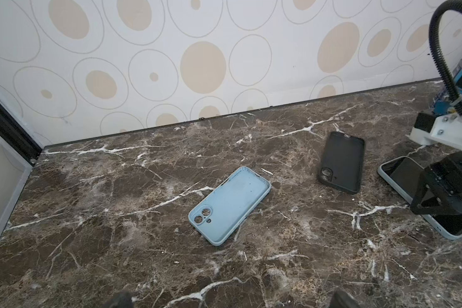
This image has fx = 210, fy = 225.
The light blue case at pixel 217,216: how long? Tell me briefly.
Somewhere around 149 mm.
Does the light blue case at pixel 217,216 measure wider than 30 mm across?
yes
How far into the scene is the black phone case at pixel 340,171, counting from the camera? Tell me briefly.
Roughly 399 mm from the viewpoint.
